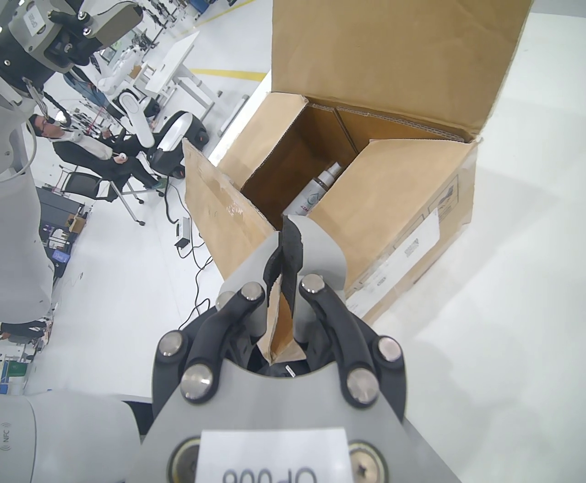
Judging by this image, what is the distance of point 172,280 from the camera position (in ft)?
5.541

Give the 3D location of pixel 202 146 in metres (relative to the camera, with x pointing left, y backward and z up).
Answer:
(0.771, -2.137, 0.852)

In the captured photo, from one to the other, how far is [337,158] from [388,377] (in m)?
0.357

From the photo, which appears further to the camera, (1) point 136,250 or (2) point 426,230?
(1) point 136,250

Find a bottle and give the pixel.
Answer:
(321, 188)

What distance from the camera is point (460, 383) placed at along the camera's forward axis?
0.216 meters

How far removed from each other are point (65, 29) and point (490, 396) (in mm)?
540

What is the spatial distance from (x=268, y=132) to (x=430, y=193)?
8.85 inches

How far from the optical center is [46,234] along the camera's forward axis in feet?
12.110

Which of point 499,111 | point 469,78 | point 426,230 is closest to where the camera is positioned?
point 469,78

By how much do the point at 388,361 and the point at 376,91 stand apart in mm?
223

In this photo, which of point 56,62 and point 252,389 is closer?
point 252,389

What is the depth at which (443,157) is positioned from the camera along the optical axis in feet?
0.513

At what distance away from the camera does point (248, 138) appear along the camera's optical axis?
331 mm

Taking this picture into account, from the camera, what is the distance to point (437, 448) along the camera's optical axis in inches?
8.15

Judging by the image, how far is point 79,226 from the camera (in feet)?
12.927

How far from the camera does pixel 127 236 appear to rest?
100.94 inches

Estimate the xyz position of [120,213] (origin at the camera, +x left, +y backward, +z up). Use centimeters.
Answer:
(225.0, -304.5, 28.1)
